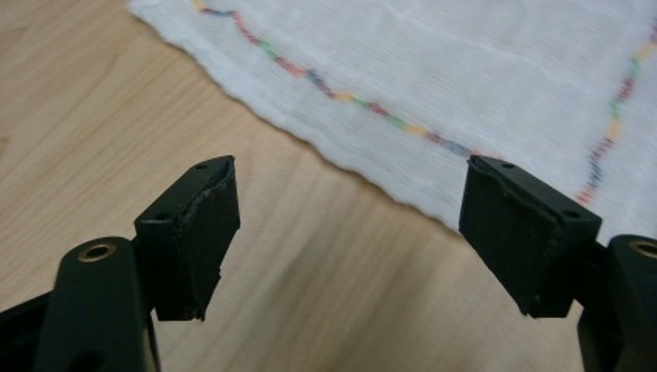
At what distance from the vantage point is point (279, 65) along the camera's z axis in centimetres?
16.9

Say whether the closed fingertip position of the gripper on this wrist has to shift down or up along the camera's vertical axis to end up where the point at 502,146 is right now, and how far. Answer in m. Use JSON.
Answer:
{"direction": "up", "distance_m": 0.019}

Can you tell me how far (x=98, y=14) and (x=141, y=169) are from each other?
0.113m

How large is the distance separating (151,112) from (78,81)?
0.158 ft

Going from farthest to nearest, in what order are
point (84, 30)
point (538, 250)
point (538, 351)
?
point (84, 30) → point (538, 351) → point (538, 250)

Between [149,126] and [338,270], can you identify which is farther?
[149,126]

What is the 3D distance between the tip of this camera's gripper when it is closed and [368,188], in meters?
0.028

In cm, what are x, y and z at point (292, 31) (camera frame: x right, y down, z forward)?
(-2.0, -8.2, 17.9)

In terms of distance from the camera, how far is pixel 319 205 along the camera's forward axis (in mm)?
137

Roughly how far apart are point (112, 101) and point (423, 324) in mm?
173

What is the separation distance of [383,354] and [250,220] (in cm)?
6.9

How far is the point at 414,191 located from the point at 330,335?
6.4 cm

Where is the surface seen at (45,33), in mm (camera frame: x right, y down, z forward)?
(-159, -86, 187)

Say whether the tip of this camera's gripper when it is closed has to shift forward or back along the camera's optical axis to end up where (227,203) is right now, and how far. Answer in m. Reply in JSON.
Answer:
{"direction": "back", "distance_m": 0.019}

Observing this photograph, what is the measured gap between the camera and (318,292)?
0.123m

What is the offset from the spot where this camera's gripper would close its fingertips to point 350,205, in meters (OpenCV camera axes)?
(-0.001, 0.006, 0.024)

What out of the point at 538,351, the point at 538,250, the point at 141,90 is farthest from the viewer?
the point at 141,90

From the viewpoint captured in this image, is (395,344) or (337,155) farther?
(337,155)

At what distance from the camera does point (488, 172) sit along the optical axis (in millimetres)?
89

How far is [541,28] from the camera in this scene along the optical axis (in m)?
0.172

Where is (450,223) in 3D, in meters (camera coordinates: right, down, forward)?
(0.047, 0.015, 0.131)

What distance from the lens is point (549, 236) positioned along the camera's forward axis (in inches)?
2.78

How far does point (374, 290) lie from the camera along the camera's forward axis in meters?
0.122

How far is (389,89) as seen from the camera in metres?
0.160

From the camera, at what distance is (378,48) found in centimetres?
17.1

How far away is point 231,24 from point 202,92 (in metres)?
0.048
